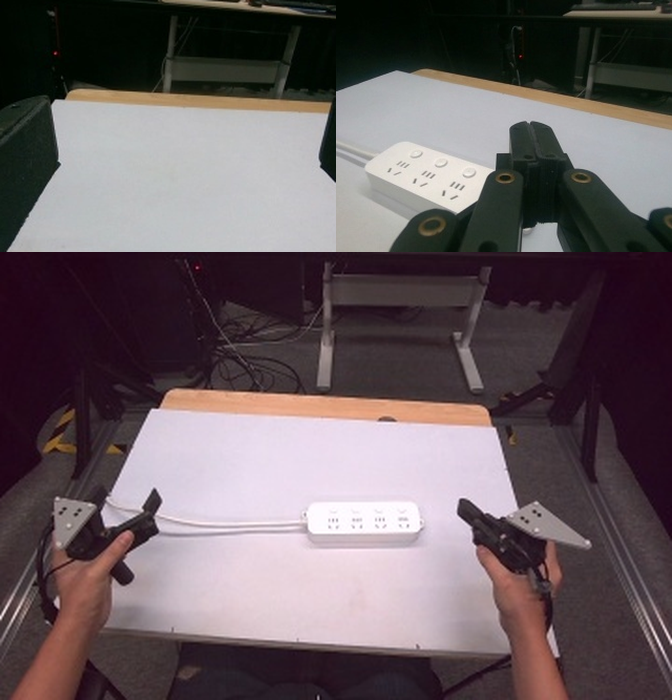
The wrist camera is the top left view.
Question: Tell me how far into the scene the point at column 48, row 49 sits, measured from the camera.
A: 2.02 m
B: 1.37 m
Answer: B

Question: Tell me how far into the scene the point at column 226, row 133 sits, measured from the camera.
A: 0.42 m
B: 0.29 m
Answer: A

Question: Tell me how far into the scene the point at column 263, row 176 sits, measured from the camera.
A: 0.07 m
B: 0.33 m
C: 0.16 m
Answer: B

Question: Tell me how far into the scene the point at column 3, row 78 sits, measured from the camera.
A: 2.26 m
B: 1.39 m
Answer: B

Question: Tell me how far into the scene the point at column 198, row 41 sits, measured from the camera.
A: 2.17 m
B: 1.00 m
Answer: A

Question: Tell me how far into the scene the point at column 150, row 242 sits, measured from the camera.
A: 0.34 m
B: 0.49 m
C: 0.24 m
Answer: C

